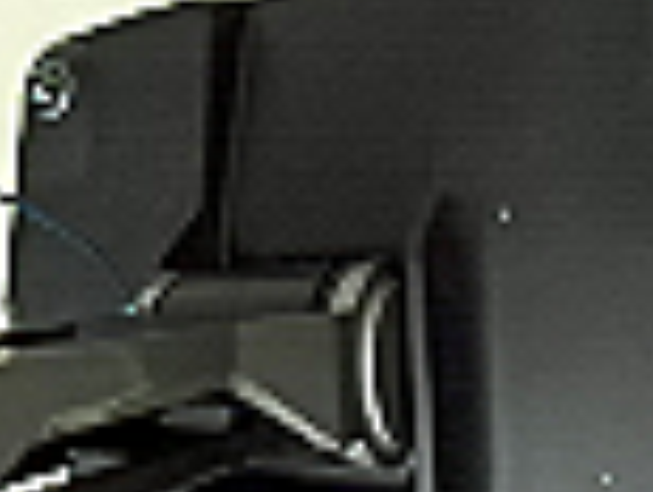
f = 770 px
Question: Are the camera and the spot at 462,275 separated by more than 900 mm?
Answer: no

Question: Which lies at a shorter distance from the camera: the spot at 606,224 or the spot at 46,97?
Answer: the spot at 606,224

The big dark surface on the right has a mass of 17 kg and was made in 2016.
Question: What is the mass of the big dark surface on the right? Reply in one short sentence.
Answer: Its mass is 17 kg.

Question: Give the depth of the dark plate seen at 504,199 relative to the camera. Measure in millimeters.
Answer: ~475 mm

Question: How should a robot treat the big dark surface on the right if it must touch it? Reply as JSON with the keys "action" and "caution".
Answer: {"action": "touch it slowly and lightly", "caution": "avoid scraping or knocking it with hard parts"}

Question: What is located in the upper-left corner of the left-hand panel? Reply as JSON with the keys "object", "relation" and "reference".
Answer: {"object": "shiny round screw-like fitting", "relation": "in the upper-left corner of", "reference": "left-hand panel"}

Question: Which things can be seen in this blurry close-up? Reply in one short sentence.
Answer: There are dark grey panels, a shiny round screw-like fitting, a thin bluish strand, and a bar-like part with a rounded end.

